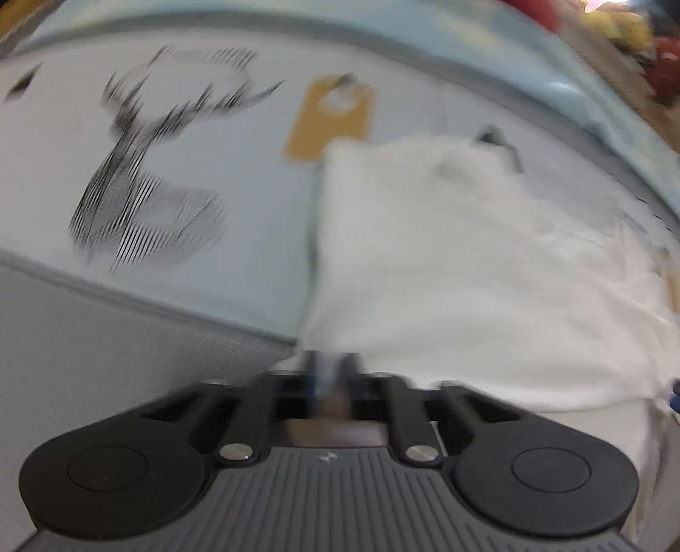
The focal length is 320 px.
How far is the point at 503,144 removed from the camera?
0.966 ft

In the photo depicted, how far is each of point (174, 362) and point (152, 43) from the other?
37.4 cm

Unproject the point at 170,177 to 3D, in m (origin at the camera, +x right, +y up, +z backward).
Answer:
(-0.120, 0.080, -0.205)

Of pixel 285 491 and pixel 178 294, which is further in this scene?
pixel 178 294

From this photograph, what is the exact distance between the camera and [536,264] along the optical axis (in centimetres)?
22.8

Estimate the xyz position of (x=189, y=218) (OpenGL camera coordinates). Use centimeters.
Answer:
(-9.7, 4.5, -19.8)

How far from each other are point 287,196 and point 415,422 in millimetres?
181

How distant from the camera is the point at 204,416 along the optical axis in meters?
0.073

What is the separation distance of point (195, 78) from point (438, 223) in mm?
264

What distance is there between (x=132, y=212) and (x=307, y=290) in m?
0.139

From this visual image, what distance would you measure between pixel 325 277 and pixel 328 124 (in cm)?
14.5

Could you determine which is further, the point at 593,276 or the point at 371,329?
the point at 593,276

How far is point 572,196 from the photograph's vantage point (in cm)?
29.7

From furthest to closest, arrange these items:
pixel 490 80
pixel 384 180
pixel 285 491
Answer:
pixel 490 80 → pixel 384 180 → pixel 285 491

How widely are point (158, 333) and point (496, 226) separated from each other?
257mm

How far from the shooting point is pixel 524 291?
0.214 m

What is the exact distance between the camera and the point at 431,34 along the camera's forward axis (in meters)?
0.323

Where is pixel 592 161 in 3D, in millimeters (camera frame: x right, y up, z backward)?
(412, 195, -346)

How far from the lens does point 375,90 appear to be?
277mm

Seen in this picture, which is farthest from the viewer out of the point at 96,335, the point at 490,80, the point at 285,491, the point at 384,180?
the point at 490,80

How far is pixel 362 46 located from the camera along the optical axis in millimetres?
306

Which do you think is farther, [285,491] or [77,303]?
[77,303]

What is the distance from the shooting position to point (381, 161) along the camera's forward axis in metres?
0.234
